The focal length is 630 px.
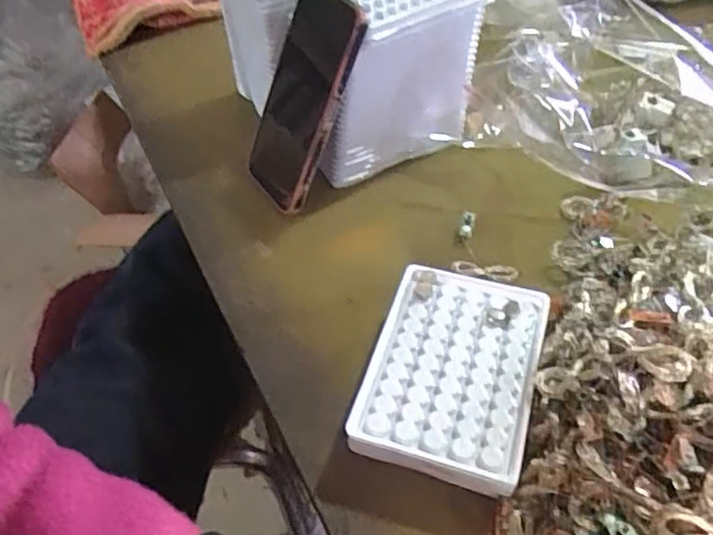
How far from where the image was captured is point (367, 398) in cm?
35.9

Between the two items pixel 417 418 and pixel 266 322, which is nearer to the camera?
pixel 417 418

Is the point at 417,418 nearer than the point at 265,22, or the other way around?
the point at 417,418

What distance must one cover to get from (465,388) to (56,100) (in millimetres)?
1539

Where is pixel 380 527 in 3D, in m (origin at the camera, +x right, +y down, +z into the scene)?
(0.013, 0.142, 0.343)

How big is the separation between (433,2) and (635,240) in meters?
0.229

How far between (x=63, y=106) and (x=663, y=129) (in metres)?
1.482

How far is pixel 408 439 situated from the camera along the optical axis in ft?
1.120

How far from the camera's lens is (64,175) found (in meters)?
1.283

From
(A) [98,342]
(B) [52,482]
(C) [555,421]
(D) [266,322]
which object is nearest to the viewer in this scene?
(B) [52,482]

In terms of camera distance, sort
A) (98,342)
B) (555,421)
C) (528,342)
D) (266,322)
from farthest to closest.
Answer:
(98,342)
(266,322)
(528,342)
(555,421)

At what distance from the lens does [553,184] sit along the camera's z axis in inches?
19.95

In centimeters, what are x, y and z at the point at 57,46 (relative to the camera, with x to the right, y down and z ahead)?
(-77.0, -57.0, 163.9)

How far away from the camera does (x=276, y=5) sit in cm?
49.7

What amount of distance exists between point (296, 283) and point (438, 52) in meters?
0.196

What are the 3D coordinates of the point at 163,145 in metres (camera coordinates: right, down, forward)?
(-0.178, -0.112, 0.583)

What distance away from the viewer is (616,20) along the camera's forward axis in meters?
0.419

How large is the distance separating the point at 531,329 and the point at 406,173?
204 millimetres

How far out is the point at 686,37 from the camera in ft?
1.346

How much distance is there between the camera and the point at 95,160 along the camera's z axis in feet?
4.506

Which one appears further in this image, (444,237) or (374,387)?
(444,237)

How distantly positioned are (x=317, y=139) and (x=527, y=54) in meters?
0.159

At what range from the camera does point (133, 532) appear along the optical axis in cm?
29.0
